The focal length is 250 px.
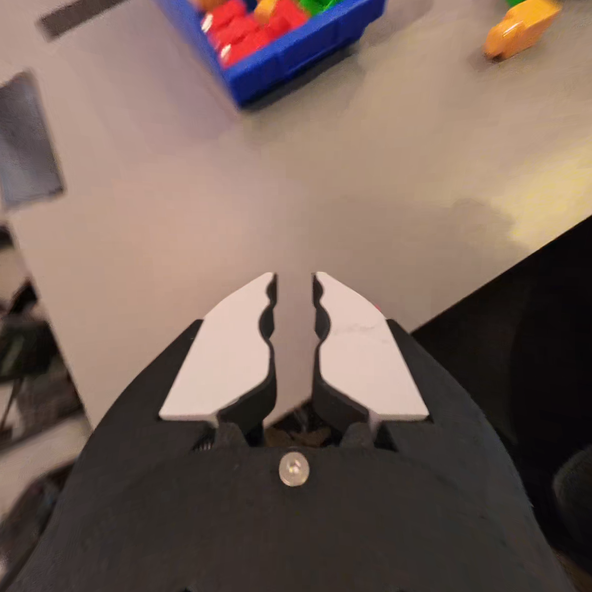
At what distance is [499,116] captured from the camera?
28.0 centimetres

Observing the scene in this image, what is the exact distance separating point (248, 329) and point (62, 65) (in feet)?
1.603

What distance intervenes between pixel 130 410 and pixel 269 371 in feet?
0.119

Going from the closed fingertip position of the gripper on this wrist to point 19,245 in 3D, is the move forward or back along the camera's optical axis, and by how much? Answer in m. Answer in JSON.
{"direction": "forward", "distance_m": 0.135}

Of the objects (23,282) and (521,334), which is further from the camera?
(23,282)

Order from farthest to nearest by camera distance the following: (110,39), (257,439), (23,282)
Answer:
1. (23,282)
2. (110,39)
3. (257,439)

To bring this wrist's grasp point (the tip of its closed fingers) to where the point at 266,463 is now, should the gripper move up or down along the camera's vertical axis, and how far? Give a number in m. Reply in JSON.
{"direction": "down", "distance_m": 0.044}

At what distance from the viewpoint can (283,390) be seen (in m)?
0.234

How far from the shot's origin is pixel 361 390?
0.068 meters

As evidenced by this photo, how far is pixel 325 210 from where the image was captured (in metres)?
0.269

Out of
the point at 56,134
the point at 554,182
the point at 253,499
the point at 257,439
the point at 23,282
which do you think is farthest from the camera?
the point at 23,282

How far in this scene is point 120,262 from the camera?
268 millimetres

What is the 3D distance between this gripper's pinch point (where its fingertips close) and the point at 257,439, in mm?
180

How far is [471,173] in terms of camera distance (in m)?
0.268

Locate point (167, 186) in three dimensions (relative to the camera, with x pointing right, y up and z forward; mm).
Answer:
(-146, 125, 284)

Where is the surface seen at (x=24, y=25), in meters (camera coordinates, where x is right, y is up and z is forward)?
(-0.375, 0.374, 0.343)

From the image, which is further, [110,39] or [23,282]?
[23,282]

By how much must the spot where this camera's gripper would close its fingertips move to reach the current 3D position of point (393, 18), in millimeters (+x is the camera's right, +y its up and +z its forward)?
(124, 343, 173)

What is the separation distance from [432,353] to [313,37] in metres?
0.421

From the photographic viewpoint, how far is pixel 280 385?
235 mm

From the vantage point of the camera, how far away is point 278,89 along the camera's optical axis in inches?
11.91

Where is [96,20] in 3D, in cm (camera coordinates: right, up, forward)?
(-27.3, 37.7, 33.9)

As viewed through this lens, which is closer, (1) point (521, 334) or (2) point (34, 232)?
(2) point (34, 232)

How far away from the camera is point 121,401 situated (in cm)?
6.5

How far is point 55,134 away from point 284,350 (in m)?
0.385

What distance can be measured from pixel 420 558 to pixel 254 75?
0.353m

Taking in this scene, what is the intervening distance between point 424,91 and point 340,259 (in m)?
0.231
